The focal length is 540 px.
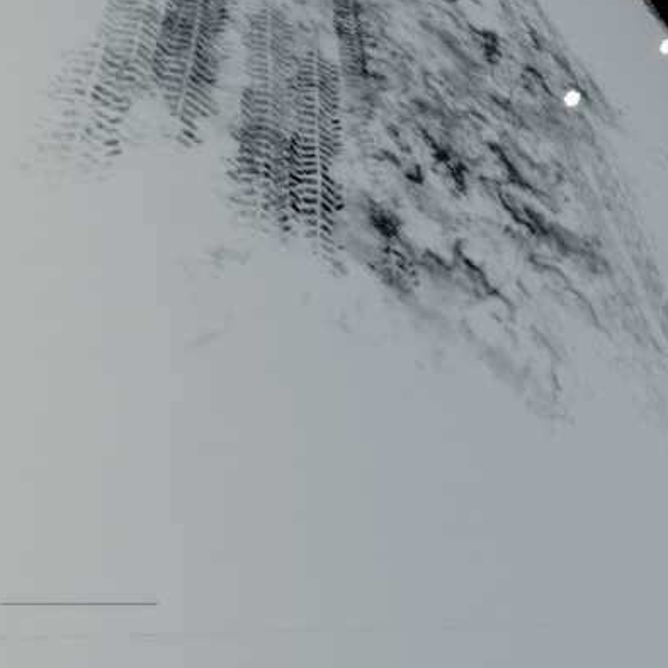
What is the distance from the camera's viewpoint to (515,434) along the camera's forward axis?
2.50 metres

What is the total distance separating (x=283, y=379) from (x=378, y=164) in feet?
5.40

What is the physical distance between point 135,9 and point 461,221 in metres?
2.04

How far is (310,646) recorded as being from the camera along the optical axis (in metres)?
1.56

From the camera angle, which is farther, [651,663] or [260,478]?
[651,663]

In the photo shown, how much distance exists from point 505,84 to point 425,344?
136 inches

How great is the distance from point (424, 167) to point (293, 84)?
91 cm

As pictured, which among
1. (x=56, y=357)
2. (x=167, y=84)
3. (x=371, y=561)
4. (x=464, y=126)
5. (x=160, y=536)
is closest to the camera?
(x=160, y=536)

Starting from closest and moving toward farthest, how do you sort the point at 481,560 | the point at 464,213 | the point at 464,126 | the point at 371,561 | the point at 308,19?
1. the point at 371,561
2. the point at 481,560
3. the point at 464,213
4. the point at 308,19
5. the point at 464,126

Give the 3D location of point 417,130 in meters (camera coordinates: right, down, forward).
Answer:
(0.55, -1.33, 3.62)

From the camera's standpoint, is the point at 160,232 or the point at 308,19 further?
the point at 308,19

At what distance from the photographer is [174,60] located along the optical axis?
2.75 meters

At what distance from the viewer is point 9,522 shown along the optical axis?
1396mm

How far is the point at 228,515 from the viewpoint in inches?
65.7

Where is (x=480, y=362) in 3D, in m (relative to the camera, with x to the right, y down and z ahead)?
(0.72, 0.15, 2.66)

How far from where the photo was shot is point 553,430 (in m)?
2.65

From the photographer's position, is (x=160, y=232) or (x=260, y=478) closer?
(x=260, y=478)

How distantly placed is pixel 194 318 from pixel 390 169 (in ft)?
5.61

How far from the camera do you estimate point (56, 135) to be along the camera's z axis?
7.05ft

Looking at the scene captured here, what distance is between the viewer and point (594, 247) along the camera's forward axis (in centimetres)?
400

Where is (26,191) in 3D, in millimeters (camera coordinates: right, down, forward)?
(-1068, -492, 1948)

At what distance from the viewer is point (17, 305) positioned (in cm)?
171

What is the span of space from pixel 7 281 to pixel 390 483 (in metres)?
1.46
